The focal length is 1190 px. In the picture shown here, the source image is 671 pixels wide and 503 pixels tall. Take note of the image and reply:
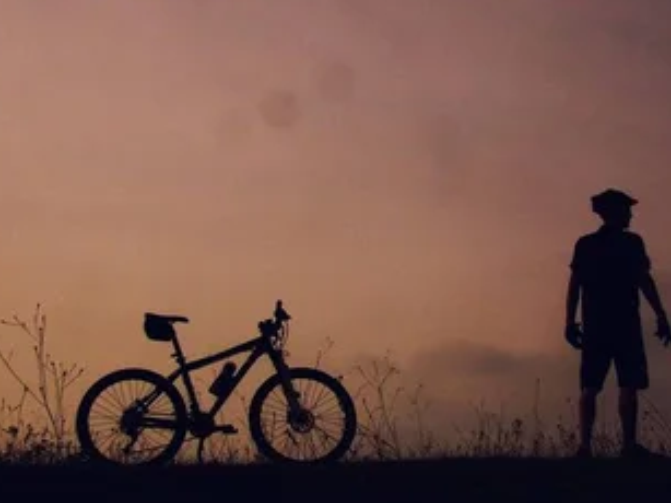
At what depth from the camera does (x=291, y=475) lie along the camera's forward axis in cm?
1091

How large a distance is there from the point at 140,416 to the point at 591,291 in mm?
5170

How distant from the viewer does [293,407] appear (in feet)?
43.1

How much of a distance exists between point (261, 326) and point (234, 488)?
3424mm

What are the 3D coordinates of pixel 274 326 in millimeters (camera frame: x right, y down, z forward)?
(-682, 851, 13444)

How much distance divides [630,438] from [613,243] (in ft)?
6.98

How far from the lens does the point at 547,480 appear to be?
405 inches

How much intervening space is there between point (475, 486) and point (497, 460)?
223cm

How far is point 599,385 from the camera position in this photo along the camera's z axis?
42.1 ft

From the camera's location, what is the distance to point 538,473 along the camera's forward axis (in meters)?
10.7

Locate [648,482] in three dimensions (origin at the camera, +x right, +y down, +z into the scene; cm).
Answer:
(269, 199, 1008)

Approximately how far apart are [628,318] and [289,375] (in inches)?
149

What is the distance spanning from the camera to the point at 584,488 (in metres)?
9.78

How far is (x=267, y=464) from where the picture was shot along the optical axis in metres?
12.2

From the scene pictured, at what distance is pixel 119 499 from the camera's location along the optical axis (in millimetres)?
9709

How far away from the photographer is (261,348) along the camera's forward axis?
13420mm

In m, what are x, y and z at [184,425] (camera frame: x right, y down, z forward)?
(-1.66, 1.93, 13.31)
